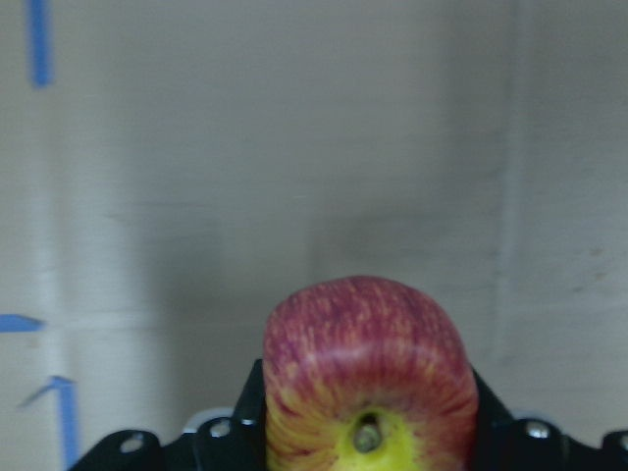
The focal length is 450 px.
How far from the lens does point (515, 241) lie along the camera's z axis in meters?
0.227

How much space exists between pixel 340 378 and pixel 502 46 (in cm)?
18.0

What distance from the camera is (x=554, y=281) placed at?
0.231 metres

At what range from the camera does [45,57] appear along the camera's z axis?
8.14 inches

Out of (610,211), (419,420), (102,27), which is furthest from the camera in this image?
(610,211)

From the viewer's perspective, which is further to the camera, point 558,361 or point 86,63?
point 558,361

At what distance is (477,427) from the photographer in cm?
12.0

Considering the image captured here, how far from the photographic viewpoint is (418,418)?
114 mm

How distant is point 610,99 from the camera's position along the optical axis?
21.9 centimetres

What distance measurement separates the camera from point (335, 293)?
0.128m

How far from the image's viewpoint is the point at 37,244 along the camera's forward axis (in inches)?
8.64

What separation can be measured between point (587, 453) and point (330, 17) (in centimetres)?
19.1

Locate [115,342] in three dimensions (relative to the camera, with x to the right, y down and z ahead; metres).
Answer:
(-0.102, 0.055, 0.228)

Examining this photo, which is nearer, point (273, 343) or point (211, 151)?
point (273, 343)

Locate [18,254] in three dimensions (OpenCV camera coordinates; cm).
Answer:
(-14.6, 1.0, 22.0)

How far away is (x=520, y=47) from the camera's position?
0.213 metres

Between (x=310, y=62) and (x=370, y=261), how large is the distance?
3.90 inches

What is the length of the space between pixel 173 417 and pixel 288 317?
5.76 inches

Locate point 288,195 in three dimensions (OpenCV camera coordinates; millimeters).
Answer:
(-14, -19, 219)

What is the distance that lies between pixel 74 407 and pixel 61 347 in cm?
3.3

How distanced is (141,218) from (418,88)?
146 millimetres

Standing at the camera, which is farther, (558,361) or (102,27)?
(558,361)

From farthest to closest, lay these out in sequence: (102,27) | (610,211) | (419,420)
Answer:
(610,211) > (102,27) > (419,420)
